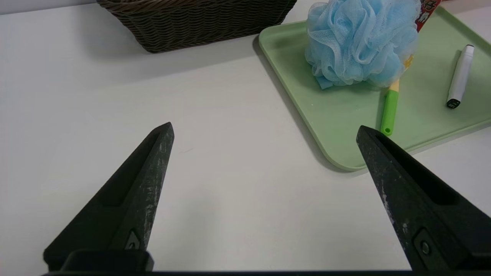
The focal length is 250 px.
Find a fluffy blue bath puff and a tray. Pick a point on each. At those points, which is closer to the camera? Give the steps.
Fluffy blue bath puff: pixel (362, 32), depth ~ 28.2 cm
Tray: pixel (338, 108), depth ~ 33.3 cm
Depths: 28.2 < 33.3
Answer: fluffy blue bath puff
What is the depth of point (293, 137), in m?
0.308
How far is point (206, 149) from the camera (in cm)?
29.2
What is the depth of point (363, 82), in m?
0.362
